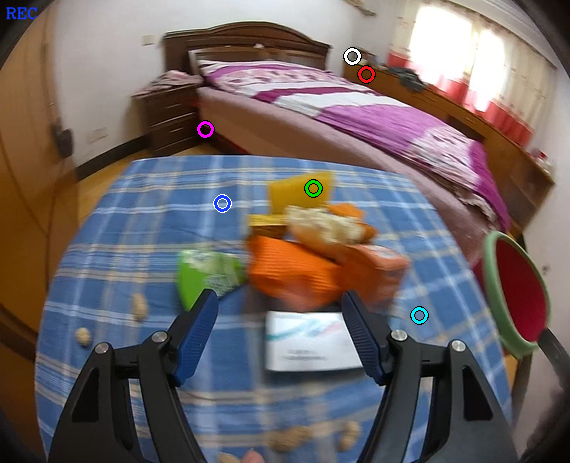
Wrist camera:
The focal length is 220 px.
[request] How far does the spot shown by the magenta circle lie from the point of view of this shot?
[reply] 1.465 meters
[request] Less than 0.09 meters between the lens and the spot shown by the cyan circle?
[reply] No
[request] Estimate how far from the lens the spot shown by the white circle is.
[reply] 2.444 meters
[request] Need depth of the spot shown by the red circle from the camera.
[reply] 2.372 meters
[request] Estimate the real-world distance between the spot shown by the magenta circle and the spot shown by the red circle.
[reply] 2.533 meters
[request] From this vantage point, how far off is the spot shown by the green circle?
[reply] 0.243 meters
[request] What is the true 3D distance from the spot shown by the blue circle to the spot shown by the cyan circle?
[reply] 0.275 meters
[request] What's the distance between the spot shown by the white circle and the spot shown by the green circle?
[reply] 3.698 meters
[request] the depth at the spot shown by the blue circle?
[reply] 0.276 meters
